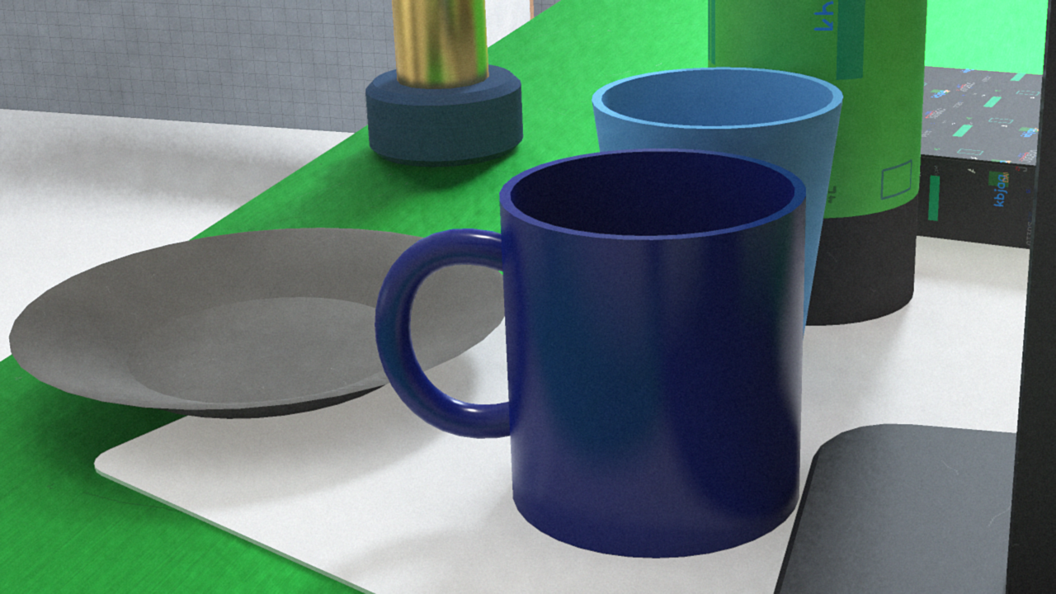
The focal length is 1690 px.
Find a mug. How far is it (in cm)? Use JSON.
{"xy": [634, 346], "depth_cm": 42.7}
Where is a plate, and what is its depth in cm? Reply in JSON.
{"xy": [245, 322], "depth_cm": 60.9}
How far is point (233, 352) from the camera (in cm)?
58.3
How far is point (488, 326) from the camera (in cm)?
55.6
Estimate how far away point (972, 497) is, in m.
0.452
